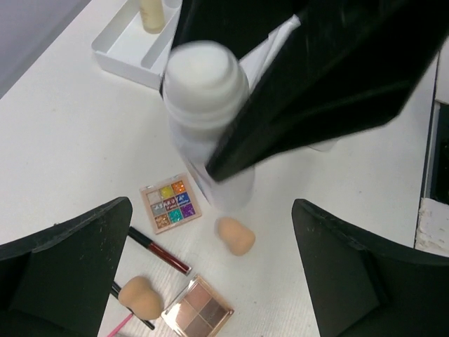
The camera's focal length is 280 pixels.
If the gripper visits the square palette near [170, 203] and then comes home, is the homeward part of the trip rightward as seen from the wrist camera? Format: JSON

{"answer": "yes"}

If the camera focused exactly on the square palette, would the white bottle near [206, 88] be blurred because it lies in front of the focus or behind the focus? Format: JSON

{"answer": "in front of the focus"}

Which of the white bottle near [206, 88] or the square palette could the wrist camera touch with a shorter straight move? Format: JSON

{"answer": "the white bottle"}

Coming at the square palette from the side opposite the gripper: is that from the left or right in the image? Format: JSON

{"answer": "left"}

